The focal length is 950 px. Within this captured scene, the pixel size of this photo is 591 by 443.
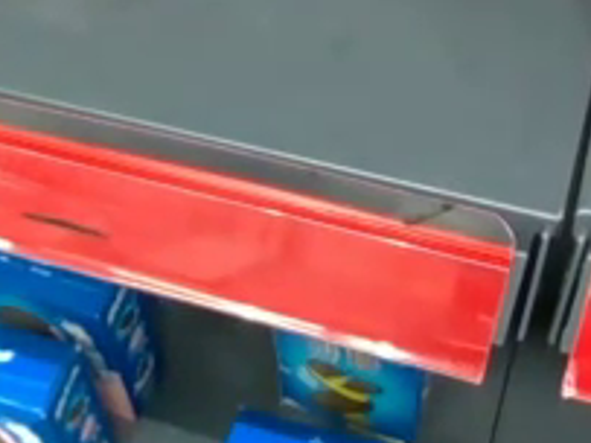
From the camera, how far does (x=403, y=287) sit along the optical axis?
9.79 inches

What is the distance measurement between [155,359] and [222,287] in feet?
1.185

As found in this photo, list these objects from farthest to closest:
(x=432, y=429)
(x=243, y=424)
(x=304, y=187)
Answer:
(x=432, y=429) → (x=243, y=424) → (x=304, y=187)

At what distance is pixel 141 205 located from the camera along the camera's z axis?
26.5cm

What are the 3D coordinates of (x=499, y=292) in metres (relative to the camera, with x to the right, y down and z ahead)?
(0.051, 0.018, 0.240)

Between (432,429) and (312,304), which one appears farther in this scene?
(432,429)

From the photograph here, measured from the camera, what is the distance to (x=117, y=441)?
582 millimetres

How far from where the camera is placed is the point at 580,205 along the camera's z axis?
0.773 feet

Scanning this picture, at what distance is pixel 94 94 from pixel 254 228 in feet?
0.204

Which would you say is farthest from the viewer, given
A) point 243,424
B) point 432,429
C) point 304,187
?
point 432,429

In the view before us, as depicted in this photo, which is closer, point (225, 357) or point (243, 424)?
point (243, 424)

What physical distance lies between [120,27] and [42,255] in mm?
73

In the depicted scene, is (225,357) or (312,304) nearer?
(312,304)

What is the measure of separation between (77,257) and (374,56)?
10.5 centimetres

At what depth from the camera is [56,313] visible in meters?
0.543

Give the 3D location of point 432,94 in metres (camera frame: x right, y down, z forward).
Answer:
(0.037, -0.034, 0.264)

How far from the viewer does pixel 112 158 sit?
262 mm

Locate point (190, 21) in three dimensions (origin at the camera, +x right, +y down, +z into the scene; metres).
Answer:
(-0.032, -0.060, 0.289)

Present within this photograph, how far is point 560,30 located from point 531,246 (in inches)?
2.93

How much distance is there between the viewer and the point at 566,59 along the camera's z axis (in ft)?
0.883

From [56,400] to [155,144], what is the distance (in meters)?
0.276

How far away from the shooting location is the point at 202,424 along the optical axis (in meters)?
0.598

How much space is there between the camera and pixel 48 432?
498 millimetres
